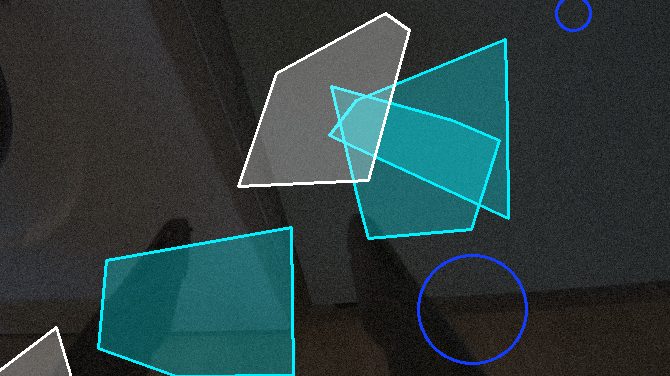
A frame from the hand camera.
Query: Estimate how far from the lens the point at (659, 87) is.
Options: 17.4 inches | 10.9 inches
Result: 10.9 inches
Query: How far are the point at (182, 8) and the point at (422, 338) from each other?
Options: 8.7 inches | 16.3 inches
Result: 8.7 inches
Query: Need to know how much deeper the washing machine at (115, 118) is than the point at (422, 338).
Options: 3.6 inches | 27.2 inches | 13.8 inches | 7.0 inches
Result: 7.0 inches
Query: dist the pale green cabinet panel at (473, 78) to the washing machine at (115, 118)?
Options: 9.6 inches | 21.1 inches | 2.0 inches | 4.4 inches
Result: 9.6 inches
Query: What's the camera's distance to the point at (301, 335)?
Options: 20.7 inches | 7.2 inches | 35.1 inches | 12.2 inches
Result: 20.7 inches
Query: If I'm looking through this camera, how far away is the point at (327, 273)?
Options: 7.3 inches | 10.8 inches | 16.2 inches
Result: 16.2 inches
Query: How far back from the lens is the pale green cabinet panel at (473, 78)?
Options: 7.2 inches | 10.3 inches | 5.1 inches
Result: 10.3 inches
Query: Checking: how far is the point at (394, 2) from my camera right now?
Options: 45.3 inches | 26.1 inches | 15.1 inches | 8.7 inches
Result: 8.7 inches
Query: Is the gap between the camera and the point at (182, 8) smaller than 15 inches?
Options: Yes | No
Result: Yes
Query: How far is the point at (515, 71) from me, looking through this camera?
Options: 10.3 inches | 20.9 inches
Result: 10.3 inches
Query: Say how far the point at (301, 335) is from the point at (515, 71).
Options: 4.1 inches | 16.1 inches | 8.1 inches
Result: 16.1 inches
